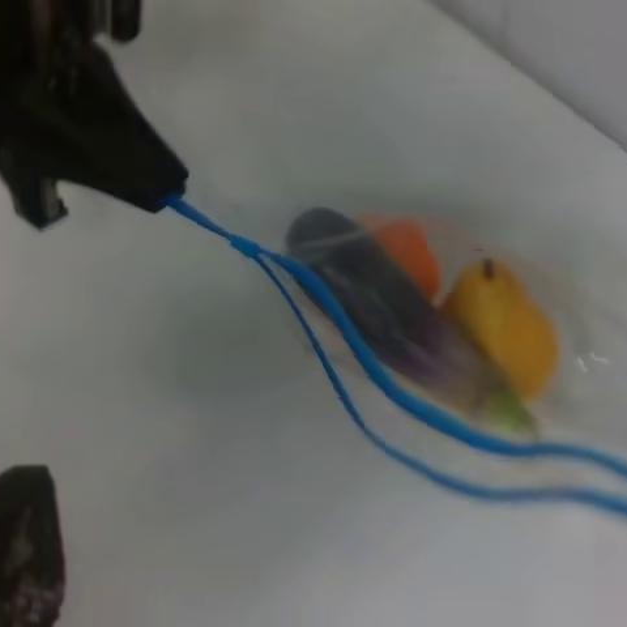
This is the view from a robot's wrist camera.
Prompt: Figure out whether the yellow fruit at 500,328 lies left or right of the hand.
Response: The yellow fruit at 500,328? right.

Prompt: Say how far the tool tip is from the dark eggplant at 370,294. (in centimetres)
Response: Looks like 33.1 centimetres.

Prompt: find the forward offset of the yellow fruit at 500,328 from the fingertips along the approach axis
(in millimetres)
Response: Still 301 millimetres.

